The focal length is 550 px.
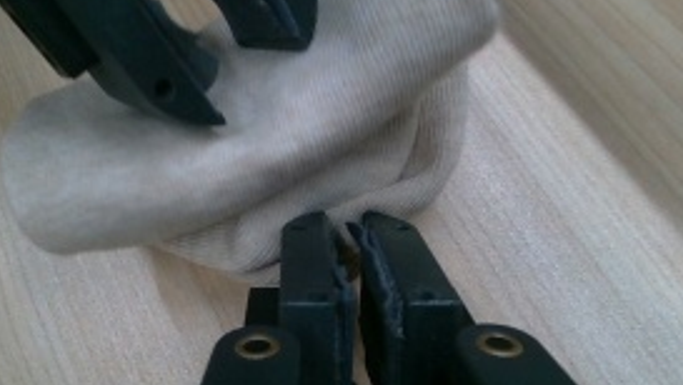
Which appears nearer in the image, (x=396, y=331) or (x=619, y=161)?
(x=396, y=331)

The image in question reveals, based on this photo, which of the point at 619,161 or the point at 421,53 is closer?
the point at 421,53

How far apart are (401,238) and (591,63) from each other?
0.083 meters

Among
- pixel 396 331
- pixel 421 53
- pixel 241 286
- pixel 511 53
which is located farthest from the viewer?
pixel 511 53

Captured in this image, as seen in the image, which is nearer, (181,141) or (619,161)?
(181,141)

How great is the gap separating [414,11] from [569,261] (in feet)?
0.215

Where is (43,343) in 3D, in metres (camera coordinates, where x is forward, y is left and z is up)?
(0.111, 0.065, -0.033)

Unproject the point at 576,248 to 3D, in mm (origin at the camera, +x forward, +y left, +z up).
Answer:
(119, -50, -12)

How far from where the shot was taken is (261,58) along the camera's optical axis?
3.76 inches

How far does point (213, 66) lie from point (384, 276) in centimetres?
5.0

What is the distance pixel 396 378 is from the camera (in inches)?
2.53

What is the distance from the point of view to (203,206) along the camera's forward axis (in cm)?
9.2

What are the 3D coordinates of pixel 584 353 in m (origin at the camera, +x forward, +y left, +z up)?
(0.111, -0.048, -0.032)

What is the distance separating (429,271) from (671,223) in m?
0.077

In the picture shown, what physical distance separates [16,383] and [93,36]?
8.0 centimetres

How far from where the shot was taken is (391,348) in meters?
0.064

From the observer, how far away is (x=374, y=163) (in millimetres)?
94

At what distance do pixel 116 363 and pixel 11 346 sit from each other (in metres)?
0.024

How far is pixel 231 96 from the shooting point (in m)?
0.094

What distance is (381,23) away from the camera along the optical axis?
0.282ft

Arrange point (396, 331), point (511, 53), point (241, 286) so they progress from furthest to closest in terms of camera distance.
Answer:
point (511, 53) > point (241, 286) > point (396, 331)

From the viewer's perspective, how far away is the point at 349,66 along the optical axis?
0.089 metres

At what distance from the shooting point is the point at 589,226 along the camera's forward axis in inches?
4.77
